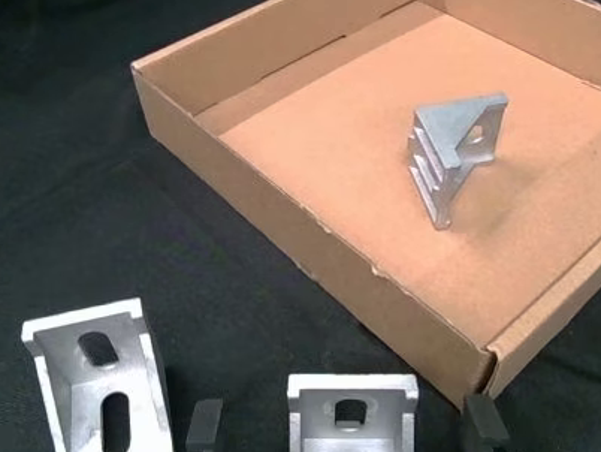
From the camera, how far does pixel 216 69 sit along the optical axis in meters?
0.293

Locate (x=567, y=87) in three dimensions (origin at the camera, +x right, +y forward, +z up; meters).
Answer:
(0.143, 0.313, 0.075)

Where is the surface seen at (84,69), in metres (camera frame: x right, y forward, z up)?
(-0.122, 0.330, 0.089)

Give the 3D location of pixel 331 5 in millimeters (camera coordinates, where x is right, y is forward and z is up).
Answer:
(17, 325, 123)

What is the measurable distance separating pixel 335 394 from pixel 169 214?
0.413ft

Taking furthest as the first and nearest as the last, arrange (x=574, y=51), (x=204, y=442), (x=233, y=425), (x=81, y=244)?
(x=574, y=51) > (x=81, y=244) > (x=233, y=425) > (x=204, y=442)

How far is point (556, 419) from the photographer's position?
195 mm

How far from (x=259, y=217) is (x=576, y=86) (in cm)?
19.5

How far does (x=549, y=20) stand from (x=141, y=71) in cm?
21.7

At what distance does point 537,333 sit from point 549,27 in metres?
0.206

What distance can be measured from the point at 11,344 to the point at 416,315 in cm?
14.7

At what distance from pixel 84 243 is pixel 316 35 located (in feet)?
0.566

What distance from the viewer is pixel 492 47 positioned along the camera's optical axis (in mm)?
339

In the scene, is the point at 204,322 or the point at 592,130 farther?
the point at 592,130

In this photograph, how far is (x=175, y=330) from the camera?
21.9cm

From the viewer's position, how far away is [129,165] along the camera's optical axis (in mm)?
278

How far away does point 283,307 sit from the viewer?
0.225 m

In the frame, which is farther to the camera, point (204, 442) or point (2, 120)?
point (2, 120)

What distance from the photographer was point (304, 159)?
0.915 ft

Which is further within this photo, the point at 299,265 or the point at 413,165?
the point at 413,165

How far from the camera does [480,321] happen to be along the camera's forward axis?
0.221 meters

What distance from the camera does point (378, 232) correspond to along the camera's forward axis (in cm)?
24.9

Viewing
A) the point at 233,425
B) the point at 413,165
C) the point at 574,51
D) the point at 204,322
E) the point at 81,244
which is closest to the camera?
the point at 233,425
